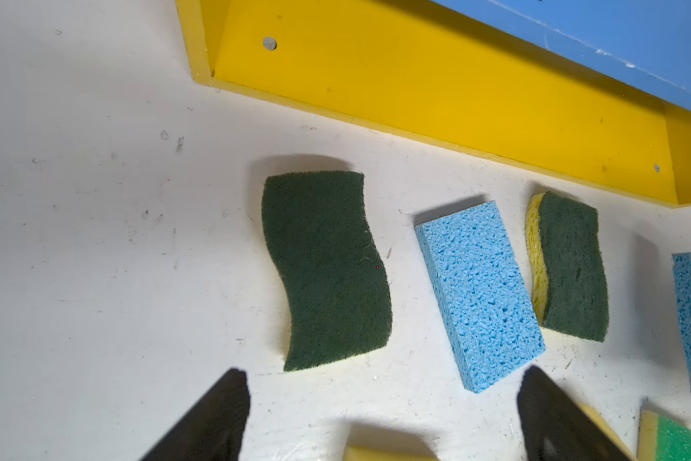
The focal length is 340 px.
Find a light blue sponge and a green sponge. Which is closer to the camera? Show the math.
Light blue sponge: at (470, 258), depth ≈ 26.9 cm
Green sponge: at (313, 218), depth ≈ 22.0 cm
Compare the depths: 22.0 < 26.9
Closer to the camera: green sponge
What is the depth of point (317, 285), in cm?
21.1
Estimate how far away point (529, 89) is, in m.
0.340
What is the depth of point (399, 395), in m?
0.240
